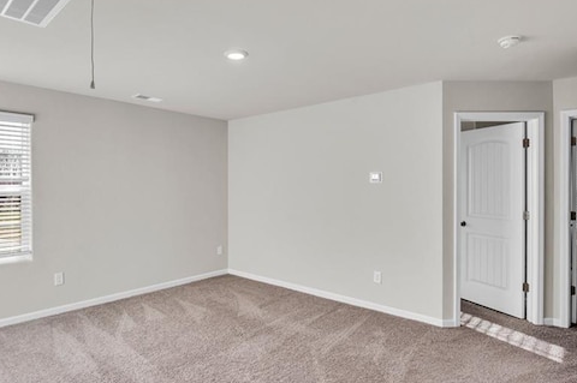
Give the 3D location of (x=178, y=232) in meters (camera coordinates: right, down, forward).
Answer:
(-1.54, 0.57, 4.99)

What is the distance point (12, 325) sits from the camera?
339 cm

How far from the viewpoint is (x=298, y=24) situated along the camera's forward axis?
2.33 m

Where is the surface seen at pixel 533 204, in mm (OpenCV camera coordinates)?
(2398, 128, 3853)

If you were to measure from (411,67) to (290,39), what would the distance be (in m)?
1.27

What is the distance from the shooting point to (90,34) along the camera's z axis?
2.36 meters

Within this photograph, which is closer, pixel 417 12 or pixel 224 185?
pixel 417 12

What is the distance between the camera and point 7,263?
3.42m

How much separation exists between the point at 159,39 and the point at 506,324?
409cm

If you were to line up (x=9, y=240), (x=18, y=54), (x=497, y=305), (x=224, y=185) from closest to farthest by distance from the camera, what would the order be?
(x=18, y=54) → (x=9, y=240) → (x=497, y=305) → (x=224, y=185)

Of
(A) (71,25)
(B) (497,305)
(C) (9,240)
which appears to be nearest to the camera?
(A) (71,25)

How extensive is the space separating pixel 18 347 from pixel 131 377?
122 cm

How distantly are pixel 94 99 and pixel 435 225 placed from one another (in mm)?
3965

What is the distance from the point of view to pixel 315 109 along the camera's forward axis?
4.68 metres

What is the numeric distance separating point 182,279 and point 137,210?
118 centimetres

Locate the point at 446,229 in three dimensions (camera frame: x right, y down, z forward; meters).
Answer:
(1.53, 0.37, 3.74)

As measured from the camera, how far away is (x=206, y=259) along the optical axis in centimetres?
538

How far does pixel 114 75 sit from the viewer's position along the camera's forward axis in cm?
328

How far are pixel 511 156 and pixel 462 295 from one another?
1764 mm

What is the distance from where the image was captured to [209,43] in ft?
8.54

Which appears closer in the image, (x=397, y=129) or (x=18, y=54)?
(x=18, y=54)

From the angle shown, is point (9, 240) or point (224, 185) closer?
point (9, 240)

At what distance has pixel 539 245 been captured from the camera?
151 inches
